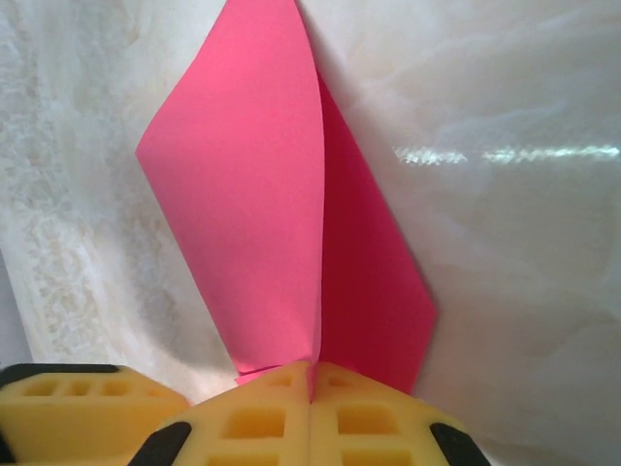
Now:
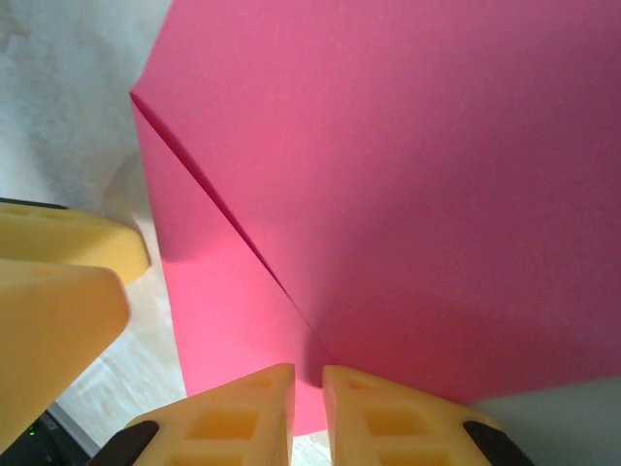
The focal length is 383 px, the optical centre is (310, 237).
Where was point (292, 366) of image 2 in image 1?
moved
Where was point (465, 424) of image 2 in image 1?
on the gripper
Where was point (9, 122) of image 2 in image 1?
[179, 310]
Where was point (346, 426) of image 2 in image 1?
on the gripper
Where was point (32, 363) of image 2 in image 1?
out of view
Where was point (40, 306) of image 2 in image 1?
out of view
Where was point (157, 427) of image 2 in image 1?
on the gripper
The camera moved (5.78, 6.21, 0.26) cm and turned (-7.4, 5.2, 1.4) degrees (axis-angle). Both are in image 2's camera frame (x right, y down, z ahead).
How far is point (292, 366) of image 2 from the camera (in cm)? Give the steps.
Match in image 1: it moved, so can't triangulate
Estimated depth: about 8.7 cm
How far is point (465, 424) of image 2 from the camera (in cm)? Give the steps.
Match in image 1: it moves with the camera, so can't triangulate
Estimated depth: about 6.2 cm
